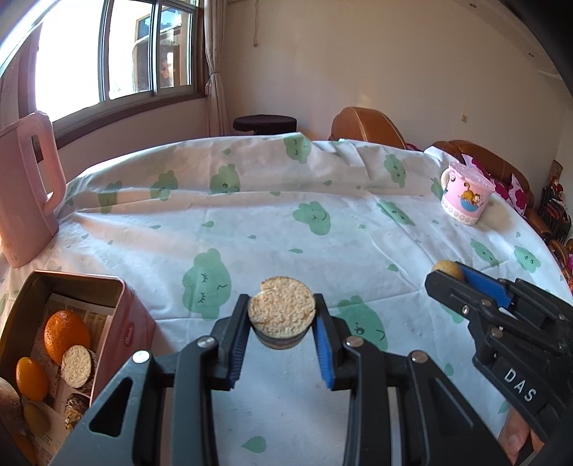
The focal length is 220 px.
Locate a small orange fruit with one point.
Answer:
(30, 378)

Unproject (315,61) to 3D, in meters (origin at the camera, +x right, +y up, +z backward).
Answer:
(0.358, 1.879, -1.631)

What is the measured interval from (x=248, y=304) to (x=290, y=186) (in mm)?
228

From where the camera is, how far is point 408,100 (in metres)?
1.686

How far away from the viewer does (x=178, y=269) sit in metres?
0.184

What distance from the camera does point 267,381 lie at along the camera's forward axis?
120mm

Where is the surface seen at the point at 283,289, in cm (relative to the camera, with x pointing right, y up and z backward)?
(0.2, -2.1, -10.5)

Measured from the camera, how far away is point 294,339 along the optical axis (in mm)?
95

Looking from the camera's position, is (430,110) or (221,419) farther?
(430,110)

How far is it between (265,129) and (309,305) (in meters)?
1.942

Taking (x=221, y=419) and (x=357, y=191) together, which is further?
(x=357, y=191)

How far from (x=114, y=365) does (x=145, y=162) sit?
0.997ft

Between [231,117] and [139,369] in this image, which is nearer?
[139,369]

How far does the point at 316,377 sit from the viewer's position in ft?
0.403

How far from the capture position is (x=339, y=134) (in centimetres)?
156.3

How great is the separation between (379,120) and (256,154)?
3.948 feet

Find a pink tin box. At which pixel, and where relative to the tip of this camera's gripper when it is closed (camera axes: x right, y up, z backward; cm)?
(122,323), offset (-9.5, -1.2, 3.0)

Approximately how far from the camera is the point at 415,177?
0.336 m

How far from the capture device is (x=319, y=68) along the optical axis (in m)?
1.673

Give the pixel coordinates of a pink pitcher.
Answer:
[25,194]
